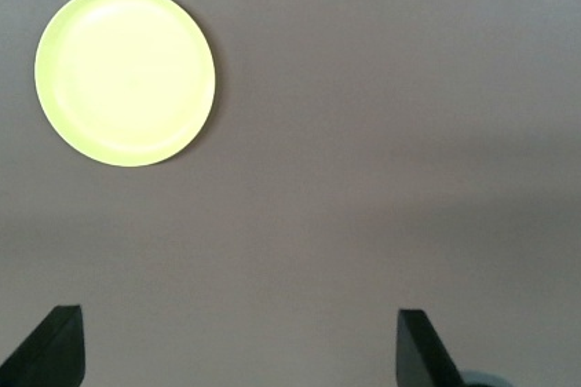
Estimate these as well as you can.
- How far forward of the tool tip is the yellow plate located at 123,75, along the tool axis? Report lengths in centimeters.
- around 40.3 cm
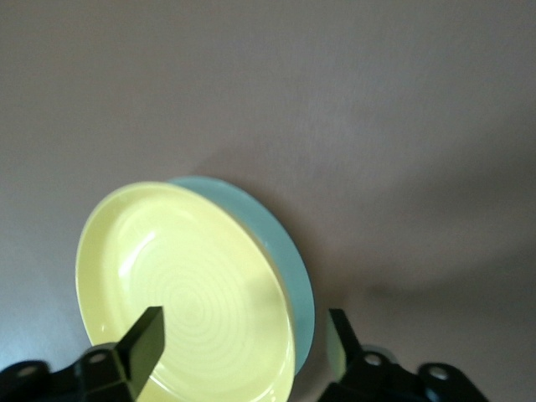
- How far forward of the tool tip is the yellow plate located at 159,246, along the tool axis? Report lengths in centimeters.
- around 8.8 cm
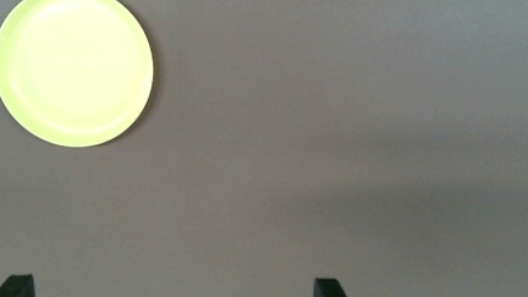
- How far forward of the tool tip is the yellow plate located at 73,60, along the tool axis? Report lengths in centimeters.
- around 40.2 cm
